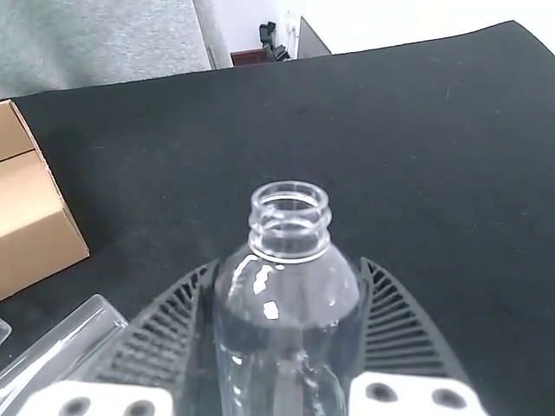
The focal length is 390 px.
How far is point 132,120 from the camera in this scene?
0.368 m

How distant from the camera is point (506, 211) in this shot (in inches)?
11.27

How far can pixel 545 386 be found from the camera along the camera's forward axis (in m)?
0.211

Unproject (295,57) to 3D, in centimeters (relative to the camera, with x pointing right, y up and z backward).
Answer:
(6.8, 44.0, -118.6)

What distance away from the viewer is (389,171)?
31.7 centimetres

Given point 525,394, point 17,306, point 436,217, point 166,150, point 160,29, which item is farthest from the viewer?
point 160,29

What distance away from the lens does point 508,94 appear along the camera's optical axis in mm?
375

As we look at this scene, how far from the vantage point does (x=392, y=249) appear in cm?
26.9

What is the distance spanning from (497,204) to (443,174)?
0.143 ft

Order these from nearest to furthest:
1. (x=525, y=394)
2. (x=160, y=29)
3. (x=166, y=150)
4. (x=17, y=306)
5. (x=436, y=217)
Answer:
1. (x=525, y=394)
2. (x=17, y=306)
3. (x=436, y=217)
4. (x=166, y=150)
5. (x=160, y=29)

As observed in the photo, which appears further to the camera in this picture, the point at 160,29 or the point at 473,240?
the point at 160,29

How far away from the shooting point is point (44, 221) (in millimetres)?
236

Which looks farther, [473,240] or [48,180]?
[48,180]

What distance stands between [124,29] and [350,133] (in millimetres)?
247

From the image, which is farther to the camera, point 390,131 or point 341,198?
point 390,131

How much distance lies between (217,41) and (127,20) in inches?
4.87

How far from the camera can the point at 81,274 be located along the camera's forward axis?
10.38 inches

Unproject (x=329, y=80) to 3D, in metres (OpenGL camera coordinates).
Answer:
(0.058, 0.126, -0.400)

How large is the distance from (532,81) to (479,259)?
9.12 inches

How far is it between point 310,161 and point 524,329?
186 mm

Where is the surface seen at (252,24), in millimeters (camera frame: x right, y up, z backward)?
(-67, 599, -1321)

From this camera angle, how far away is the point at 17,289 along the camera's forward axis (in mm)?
255

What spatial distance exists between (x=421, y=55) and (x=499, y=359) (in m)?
0.322
